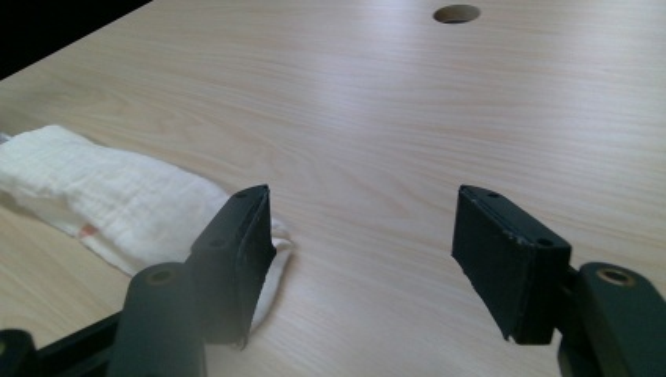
What's nearer the camera in this picture, point 65,79 or point 406,192?

point 406,192

Relative to the camera, is point 47,145 nearer than point 186,244? (yes/no)

no

I need to know if point 357,57 is closer than 0.6 metres to the camera. (yes/no)

yes

is point 338,164 behind point 121,223 depth-wise
(yes/no)

yes

